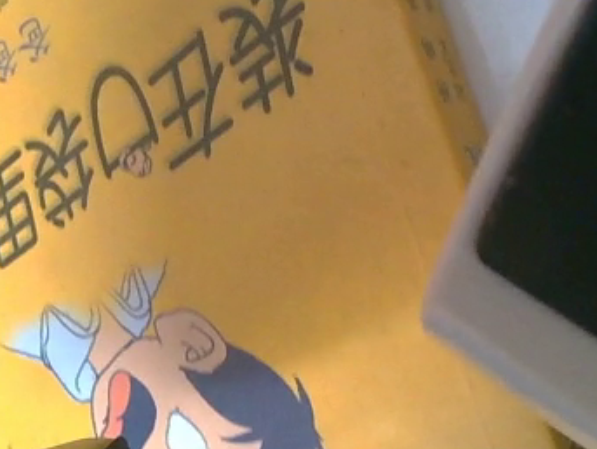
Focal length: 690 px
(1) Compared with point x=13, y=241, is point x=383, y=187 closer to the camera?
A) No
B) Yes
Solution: B
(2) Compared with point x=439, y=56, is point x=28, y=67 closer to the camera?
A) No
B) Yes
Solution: A
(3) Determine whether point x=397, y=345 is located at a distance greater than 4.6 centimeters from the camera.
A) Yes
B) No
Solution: A
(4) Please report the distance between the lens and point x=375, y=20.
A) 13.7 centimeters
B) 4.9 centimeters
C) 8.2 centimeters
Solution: C
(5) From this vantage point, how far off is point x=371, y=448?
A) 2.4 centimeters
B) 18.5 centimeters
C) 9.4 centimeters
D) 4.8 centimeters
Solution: C
